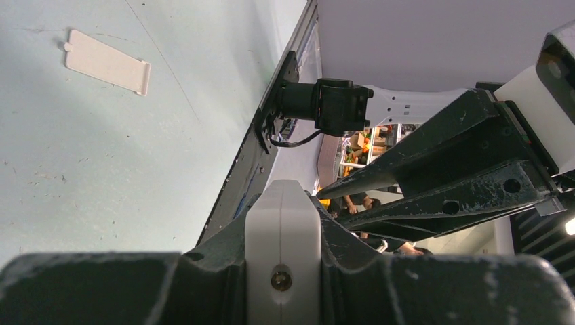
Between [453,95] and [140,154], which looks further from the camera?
[453,95]

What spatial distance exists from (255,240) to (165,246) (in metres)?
0.249

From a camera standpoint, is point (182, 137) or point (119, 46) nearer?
point (119, 46)

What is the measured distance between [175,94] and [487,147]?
0.250 metres

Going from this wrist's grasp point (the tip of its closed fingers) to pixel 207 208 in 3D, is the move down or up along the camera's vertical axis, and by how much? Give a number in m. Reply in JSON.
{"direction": "down", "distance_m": 0.036}

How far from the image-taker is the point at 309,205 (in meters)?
0.081

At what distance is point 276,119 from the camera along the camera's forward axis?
493 mm

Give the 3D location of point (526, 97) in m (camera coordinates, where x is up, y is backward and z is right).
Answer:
(0.038, -0.167, 0.137)

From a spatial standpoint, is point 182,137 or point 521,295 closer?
point 521,295

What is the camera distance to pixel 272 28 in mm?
463

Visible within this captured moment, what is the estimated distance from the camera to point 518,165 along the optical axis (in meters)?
0.151

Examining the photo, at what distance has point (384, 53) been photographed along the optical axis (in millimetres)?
726

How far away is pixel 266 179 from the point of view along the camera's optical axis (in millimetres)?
513

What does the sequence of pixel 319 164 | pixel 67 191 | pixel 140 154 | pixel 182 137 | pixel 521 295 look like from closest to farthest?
1. pixel 521 295
2. pixel 67 191
3. pixel 140 154
4. pixel 182 137
5. pixel 319 164

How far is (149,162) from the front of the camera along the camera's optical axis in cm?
24.9

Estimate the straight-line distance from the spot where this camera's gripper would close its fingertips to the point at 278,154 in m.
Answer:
0.418

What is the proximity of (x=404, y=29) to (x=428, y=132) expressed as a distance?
586 millimetres

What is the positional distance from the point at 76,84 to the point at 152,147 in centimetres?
8.1

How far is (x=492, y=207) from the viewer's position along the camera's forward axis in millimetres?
159

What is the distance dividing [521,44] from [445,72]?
153 millimetres

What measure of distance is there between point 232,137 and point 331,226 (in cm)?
30.7

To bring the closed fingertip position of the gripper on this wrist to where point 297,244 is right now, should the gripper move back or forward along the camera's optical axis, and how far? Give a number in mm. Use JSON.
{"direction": "back", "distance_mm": 78}

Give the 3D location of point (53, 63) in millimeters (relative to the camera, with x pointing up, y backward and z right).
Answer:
(58, -168, -137)

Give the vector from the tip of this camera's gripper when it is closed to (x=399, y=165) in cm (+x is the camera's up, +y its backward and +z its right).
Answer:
(1.7, -4.6, 7.5)

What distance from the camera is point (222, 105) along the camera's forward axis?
351 mm

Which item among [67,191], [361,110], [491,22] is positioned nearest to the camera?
[67,191]

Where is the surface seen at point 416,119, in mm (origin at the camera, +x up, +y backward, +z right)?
(70, -467, 204)
